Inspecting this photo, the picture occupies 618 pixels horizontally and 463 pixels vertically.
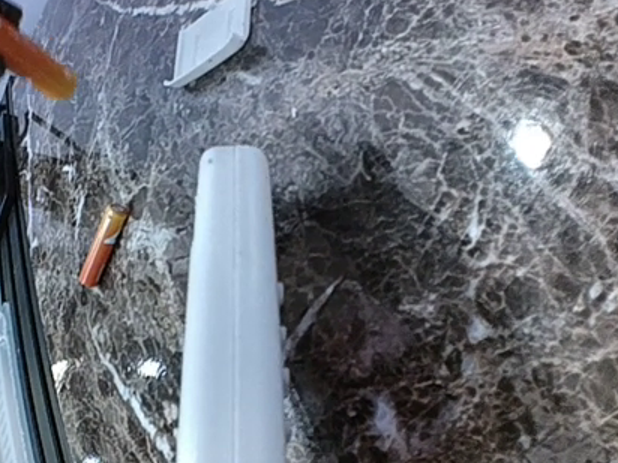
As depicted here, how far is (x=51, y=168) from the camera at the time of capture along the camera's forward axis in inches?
13.44

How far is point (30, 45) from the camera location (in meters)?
0.103

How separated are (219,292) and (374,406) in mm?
52

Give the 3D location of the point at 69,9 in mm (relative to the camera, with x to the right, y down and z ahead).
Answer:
(-220, -218, 424)

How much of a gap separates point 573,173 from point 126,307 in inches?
7.16

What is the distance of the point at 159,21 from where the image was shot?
25.1 cm

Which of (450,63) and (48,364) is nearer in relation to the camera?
(450,63)

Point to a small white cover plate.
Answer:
(212, 36)

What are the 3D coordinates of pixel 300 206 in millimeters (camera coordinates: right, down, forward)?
(-2, -7, 147)

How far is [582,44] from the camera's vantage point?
95 millimetres

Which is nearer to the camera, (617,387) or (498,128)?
(617,387)

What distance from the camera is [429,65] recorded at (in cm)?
12.4

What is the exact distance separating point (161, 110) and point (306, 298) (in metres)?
0.133

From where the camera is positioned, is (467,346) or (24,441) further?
(24,441)

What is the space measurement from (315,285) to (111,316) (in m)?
0.126

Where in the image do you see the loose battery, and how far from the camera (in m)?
(104,244), 0.228 m

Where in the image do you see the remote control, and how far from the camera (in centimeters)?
(234, 358), 7.8 centimeters

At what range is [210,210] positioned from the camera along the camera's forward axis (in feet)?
0.330

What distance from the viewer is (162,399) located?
178 millimetres

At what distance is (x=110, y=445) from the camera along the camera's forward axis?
0.200m
